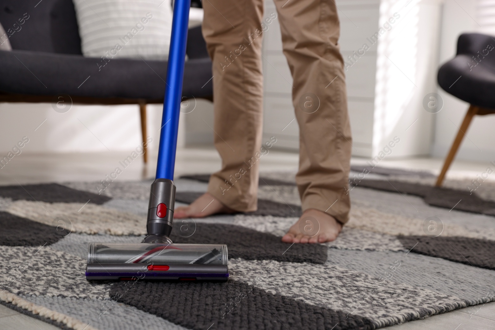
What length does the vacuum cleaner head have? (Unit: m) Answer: It comes to about 0.24 meters.
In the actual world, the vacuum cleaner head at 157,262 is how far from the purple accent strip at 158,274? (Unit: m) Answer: Roughly 0.02 meters.
